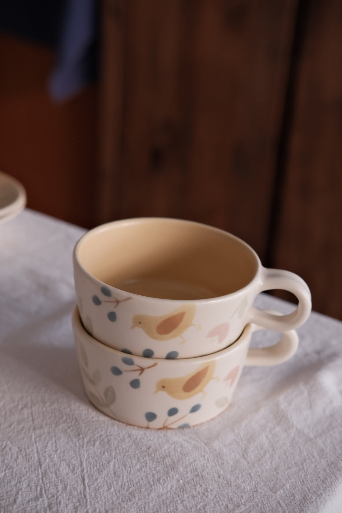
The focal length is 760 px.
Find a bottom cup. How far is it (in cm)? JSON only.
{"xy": [169, 378], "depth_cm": 40.5}
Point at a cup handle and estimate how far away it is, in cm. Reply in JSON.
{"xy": [285, 285], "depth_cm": 41.9}
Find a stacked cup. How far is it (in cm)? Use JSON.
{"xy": [173, 318], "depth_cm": 38.8}
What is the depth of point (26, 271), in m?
0.574
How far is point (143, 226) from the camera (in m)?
0.483
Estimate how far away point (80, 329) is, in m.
0.425
